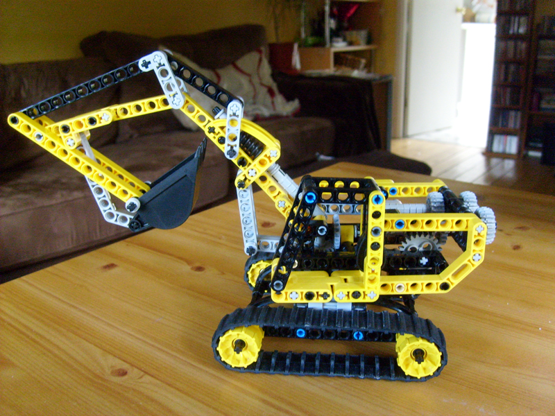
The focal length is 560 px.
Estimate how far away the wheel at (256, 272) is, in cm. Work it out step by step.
Edge pixels: (272, 260), (250, 288)
True size: about 2.6 cm
Apparent size = sqrt((272 - 250)^2 + (288 - 260)^2) = 36 px
Depth = focal length * true size / apparent size = 560 * 2.6 / 36 = 40.4 cm
